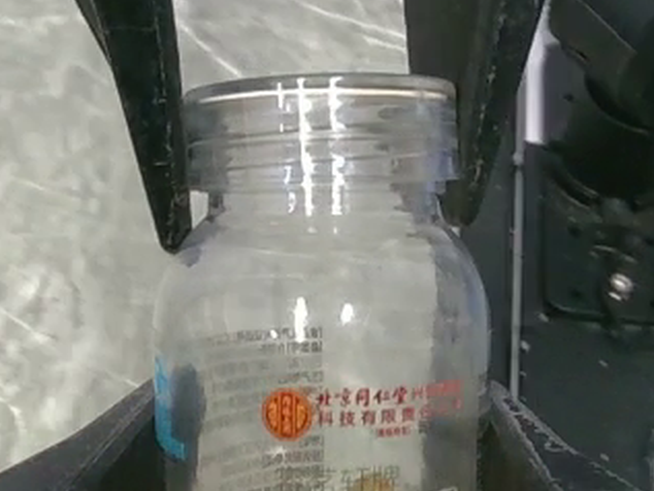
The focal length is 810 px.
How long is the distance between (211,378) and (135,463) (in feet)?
0.057

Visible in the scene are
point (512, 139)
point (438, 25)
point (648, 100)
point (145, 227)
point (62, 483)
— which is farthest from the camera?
point (512, 139)

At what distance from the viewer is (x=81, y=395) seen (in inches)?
14.62

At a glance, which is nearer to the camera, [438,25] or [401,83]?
[401,83]

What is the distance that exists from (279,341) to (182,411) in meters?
0.018

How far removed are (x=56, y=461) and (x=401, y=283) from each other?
0.049m

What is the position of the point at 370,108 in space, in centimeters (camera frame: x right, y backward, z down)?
(0.6, -10.4, -1.7)

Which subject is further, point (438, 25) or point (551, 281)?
point (551, 281)

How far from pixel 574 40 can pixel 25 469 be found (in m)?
0.332

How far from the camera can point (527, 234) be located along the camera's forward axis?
16.90 inches

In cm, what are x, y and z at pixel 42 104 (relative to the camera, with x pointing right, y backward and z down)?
(-16.4, -48.1, -8.1)

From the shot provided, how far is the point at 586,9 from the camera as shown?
1.165ft

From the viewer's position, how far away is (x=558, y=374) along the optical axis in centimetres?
37.8

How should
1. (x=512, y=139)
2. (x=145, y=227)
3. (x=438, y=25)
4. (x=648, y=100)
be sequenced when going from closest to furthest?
1. (x=438, y=25)
2. (x=648, y=100)
3. (x=145, y=227)
4. (x=512, y=139)

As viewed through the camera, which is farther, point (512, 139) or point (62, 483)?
point (512, 139)

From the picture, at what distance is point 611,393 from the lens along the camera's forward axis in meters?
0.372

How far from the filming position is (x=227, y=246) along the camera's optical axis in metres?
0.106

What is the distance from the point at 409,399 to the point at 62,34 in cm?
47.5

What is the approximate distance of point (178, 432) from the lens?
109 mm

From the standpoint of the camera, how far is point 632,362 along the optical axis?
1.254 feet

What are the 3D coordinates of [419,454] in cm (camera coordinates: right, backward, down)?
(1.2, -10.2, 2.7)

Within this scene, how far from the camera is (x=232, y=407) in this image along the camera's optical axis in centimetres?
10.2
